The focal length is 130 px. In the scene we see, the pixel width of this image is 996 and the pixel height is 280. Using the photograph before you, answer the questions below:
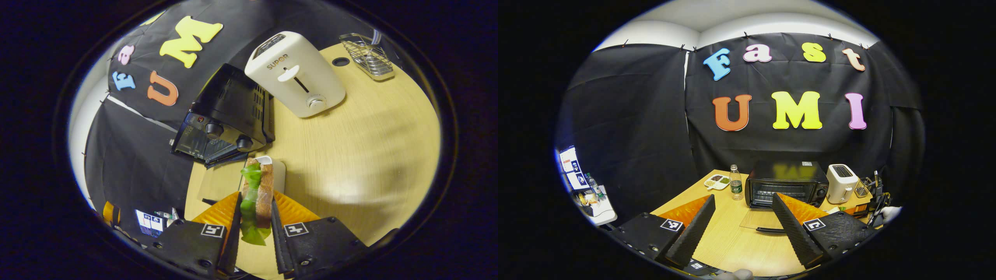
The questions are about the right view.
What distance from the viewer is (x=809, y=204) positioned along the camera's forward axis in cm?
38.8

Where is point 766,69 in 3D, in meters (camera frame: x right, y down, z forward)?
(0.153, -0.598, 0.736)

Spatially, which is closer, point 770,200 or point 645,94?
point 770,200

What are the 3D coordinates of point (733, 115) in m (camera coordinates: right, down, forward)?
(-0.091, -0.221, 0.879)

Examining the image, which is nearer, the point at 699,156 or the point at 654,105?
the point at 654,105

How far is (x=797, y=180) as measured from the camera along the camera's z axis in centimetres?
40.1

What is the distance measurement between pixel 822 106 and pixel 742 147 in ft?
2.195

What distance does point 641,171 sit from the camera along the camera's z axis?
60.9 cm

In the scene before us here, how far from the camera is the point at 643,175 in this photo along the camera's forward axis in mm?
619

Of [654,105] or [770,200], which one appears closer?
[770,200]

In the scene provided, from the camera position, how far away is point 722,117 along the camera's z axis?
35.42 inches

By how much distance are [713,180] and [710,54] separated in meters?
1.163

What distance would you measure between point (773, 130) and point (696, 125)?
0.605m

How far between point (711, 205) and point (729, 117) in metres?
0.821

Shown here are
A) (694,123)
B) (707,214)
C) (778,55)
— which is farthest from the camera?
(694,123)

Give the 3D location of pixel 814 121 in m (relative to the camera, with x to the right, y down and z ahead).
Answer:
(0.465, -0.169, 0.731)

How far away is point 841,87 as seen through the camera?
60.2 cm

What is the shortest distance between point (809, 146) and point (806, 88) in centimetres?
45.9

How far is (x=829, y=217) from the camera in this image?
0.063 meters

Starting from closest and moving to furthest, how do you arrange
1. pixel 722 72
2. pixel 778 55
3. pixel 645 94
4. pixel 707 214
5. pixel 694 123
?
pixel 707 214 < pixel 645 94 < pixel 778 55 < pixel 722 72 < pixel 694 123

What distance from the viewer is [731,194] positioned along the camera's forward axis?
0.605 m

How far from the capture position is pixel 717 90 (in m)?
0.866

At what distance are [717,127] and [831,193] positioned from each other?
2.883ft
